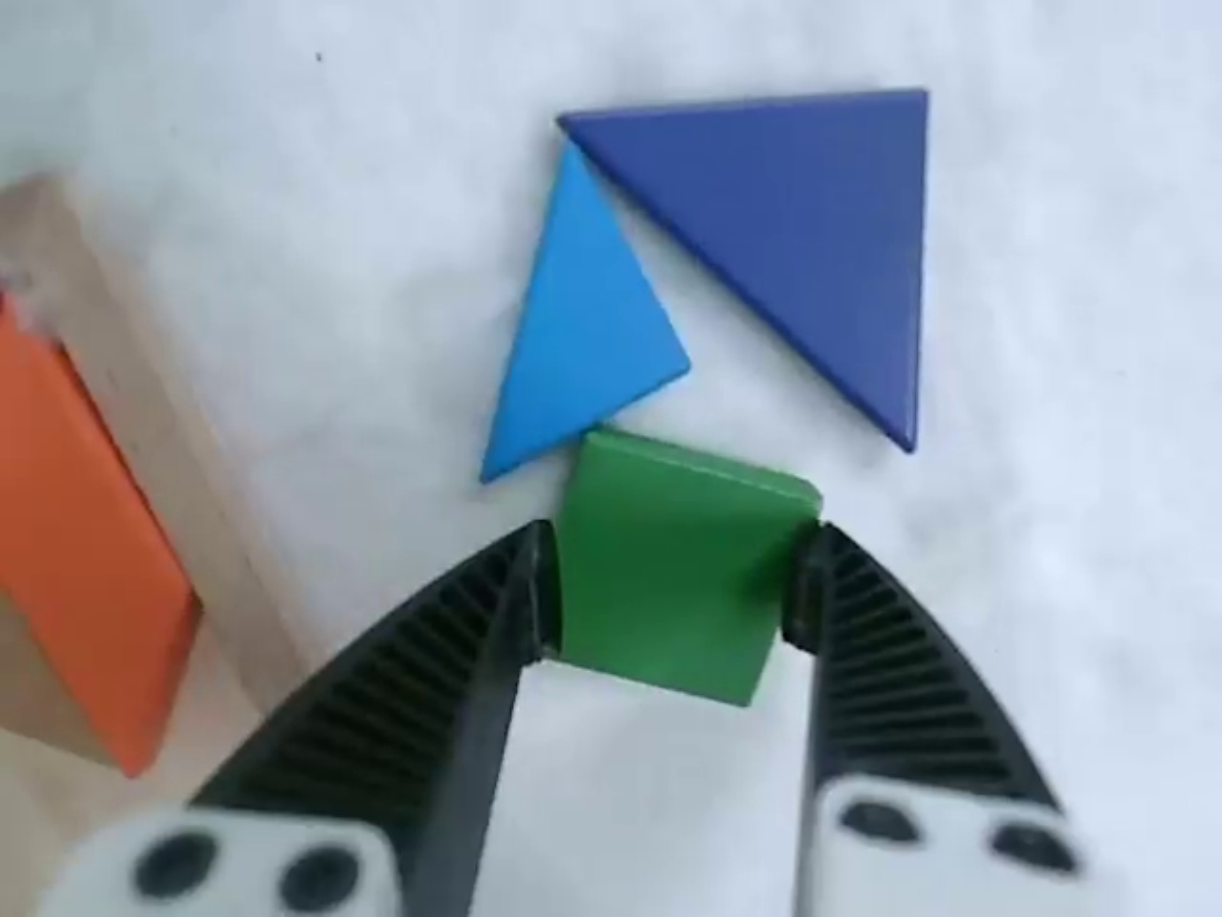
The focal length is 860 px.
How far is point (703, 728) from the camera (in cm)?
13.9
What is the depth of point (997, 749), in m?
0.087
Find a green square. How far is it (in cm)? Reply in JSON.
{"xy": [669, 616], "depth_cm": 12.8}
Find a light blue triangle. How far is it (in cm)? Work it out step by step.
Location: (583, 325)
Edge pixels: (522, 311), (684, 352)
Apparent size = √((684 − 522)² + (352 − 311)²) = 167 px
Physical size ≈ 2.3 cm
Depth = focal length × physical size / apparent size = 860 × 2.3 / 167 = 11.8 cm
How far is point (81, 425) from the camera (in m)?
0.124
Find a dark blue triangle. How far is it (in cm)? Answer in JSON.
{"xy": [802, 218], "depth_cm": 11.3}
